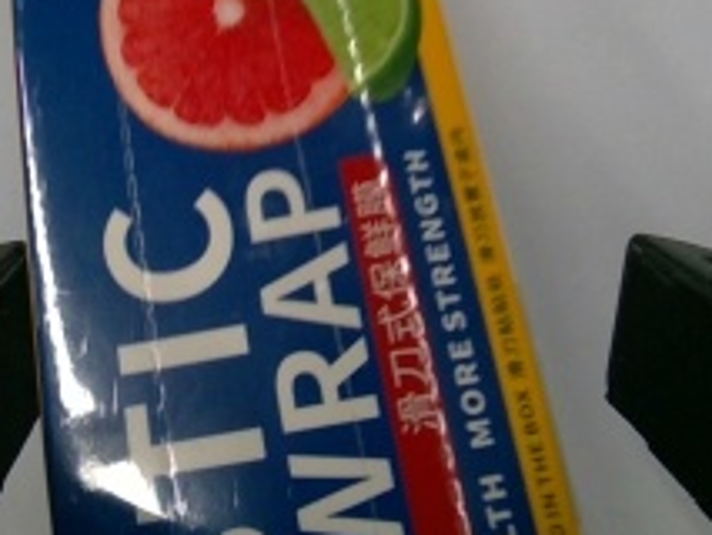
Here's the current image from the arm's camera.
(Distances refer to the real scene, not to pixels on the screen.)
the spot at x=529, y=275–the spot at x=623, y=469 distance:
37 mm
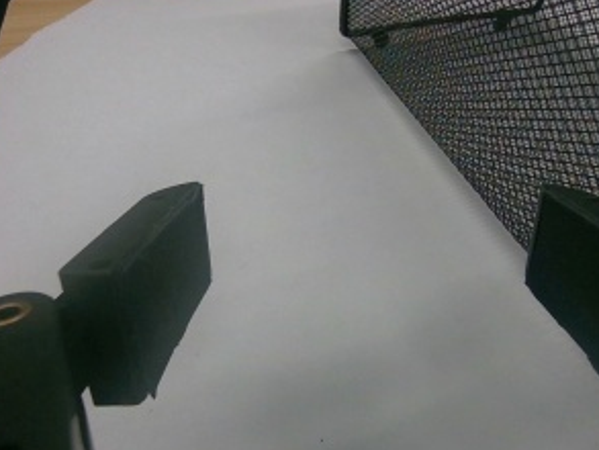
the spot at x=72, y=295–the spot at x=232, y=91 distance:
232 mm
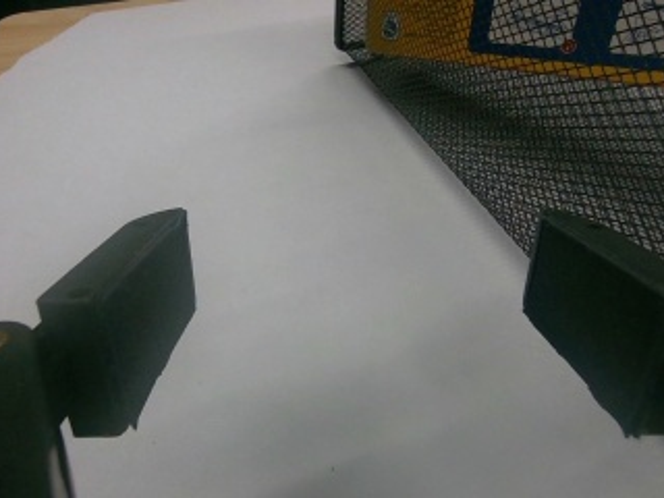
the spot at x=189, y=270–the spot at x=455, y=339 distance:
107 mm
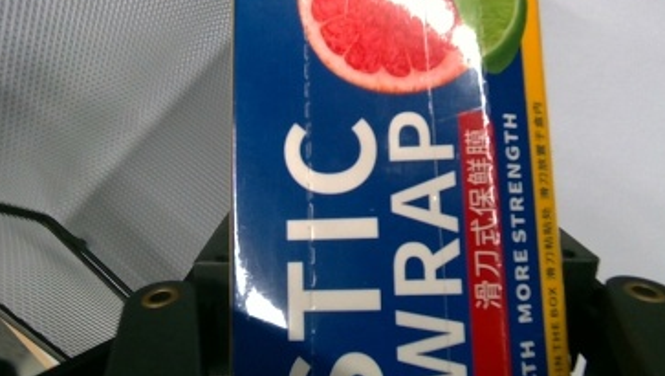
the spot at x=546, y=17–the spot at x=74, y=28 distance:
365 mm
